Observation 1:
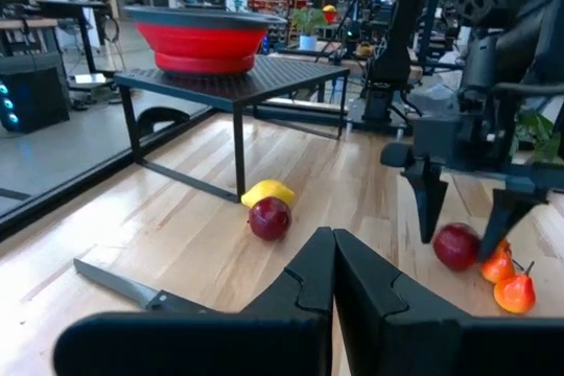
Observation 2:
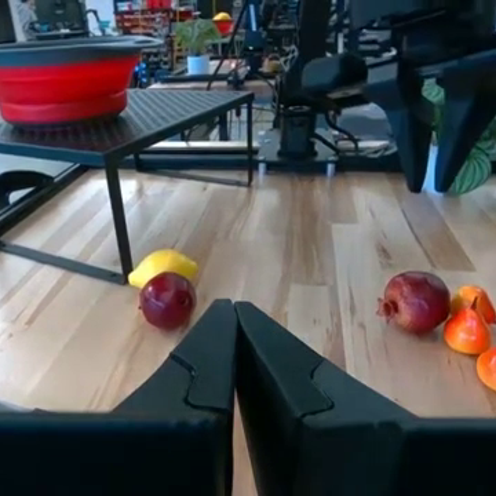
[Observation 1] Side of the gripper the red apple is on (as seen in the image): right
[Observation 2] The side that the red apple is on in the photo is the left.
